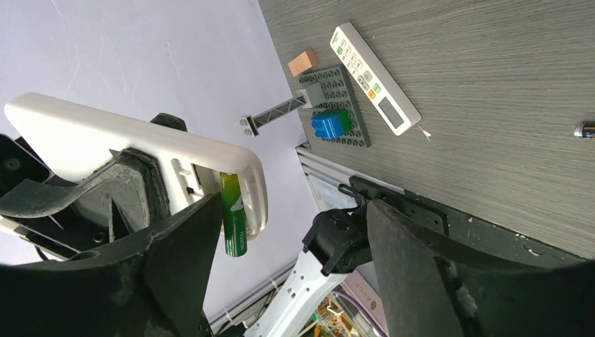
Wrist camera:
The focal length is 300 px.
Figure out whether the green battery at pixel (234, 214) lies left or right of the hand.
left
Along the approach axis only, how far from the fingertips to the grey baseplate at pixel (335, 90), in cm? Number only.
30
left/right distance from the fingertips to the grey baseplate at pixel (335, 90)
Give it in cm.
6 right
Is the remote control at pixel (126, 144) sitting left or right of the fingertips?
left
